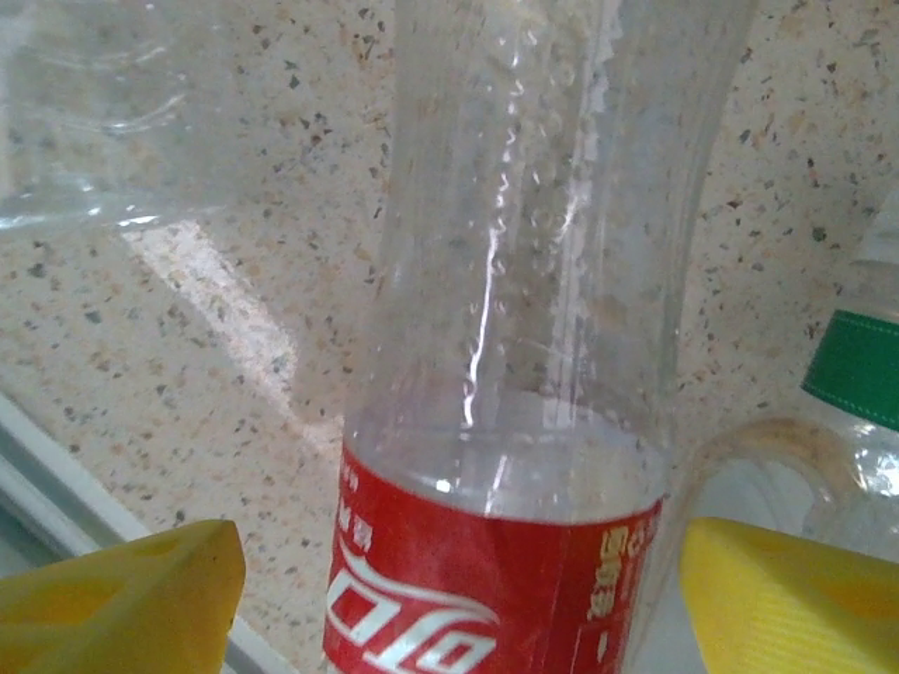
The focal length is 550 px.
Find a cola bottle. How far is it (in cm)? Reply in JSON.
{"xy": [506, 423], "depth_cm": 8.8}
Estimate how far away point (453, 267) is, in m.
0.132
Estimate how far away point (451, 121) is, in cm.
12.4
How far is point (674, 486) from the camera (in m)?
0.147
